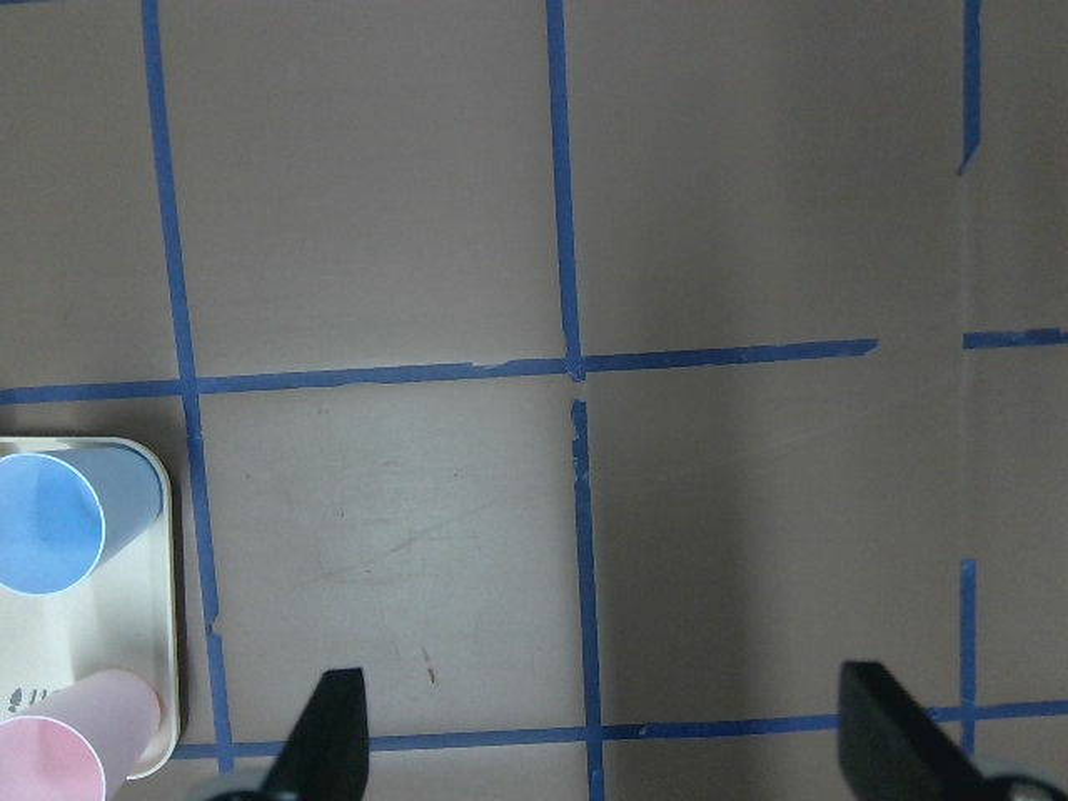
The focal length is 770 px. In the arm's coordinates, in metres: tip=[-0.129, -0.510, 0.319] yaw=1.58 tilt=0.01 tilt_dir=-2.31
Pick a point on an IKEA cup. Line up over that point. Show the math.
IKEA cup: pixel (75, 504)
Spot straight below the gripper: (564, 445)
Offset right in the image ≈ -0.300 m
Offset up in the image ≈ -0.033 m
Image right, in the arm's axes = (cos(yaw), sin(yaw)) = (cos(1.58), sin(1.58)) = (-0.009, 1.000)
Image up, in the arm's axes = (-sin(yaw), cos(yaw)) = (-1.000, -0.009)
Move = offset right × image right + offset up × image up = -0.300 × (-0.009, 1.000) + (-0.033) × (-1.000, -0.009) = (0.036, -0.300) m
Goal = tip + move = (-0.129, -0.510) + (0.036, -0.300) = (-0.093, -0.810) m
Distance to move = √(0.036² + (-0.300)²) = 0.302 m
Lined up before the move (within 0.02 m)? 0.302 ≥ 0.02, so no
